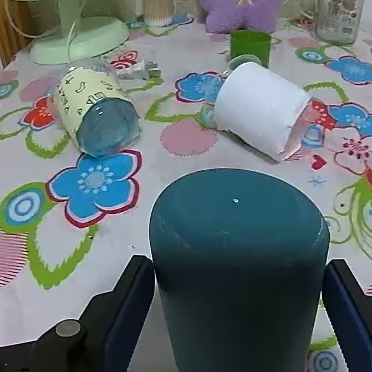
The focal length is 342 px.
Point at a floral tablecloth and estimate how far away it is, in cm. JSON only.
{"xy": [343, 231], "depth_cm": 24.2}
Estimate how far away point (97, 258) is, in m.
0.217
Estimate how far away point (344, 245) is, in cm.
23.3
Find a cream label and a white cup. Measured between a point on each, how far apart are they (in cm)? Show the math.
Cream label: pixel (86, 90), depth ≈ 25.9 cm
White cup: pixel (265, 118), depth ≈ 26.5 cm
Difference in the image plane ≈ 14.9 cm
Depth difference = 26.5 − 25.9 = 0.6 cm
Straight-line distance = √(difference in the image plane² + depth difference²) = √(14.9² + 0.6²) = 14.9 cm
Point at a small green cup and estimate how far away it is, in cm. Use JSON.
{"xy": [249, 47], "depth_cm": 38.9}
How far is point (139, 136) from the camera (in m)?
0.317
